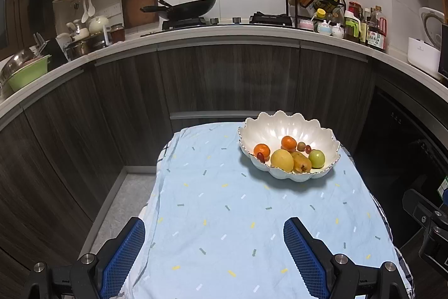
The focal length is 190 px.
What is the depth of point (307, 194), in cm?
42.0
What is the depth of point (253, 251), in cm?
33.1
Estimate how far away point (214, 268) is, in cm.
31.0
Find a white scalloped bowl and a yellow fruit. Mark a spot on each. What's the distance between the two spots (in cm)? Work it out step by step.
White scalloped bowl: at (268, 129), depth ≈ 58.7 cm
Yellow fruit: at (282, 159), depth ≈ 44.3 cm
Gap across the image ≈ 10.0 cm
Depth gap = 58.7 - 44.3 = 14.4 cm
Straight-line distance = √(gap across the image² + depth gap²) = √(10.0² + 14.4²) = 17.5 cm
